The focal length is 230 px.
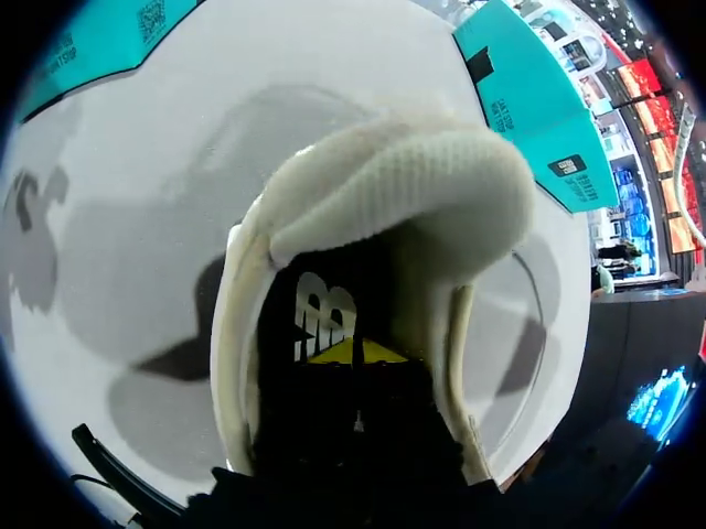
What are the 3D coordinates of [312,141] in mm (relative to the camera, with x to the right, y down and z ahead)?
(-29, -78, 146)

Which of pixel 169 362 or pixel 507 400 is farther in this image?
pixel 507 400

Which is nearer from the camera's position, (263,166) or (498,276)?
(263,166)

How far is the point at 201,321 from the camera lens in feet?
0.363

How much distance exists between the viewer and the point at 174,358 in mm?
101

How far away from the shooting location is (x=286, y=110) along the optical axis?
13.9 centimetres

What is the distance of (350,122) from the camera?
158 mm

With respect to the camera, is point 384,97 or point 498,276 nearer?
point 384,97

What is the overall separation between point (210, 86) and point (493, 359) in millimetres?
363

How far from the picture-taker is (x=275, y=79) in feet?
0.449

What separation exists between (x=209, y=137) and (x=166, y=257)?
81 mm

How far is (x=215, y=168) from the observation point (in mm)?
120

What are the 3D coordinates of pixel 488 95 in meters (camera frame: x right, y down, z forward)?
(0.180, -0.216, 0.223)

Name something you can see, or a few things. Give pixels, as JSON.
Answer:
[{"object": "printed insole", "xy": [322, 320]}, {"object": "sneaker", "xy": [386, 187]}]

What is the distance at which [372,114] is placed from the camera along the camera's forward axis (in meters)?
0.166

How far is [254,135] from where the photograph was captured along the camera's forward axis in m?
0.130

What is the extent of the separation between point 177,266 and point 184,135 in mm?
88
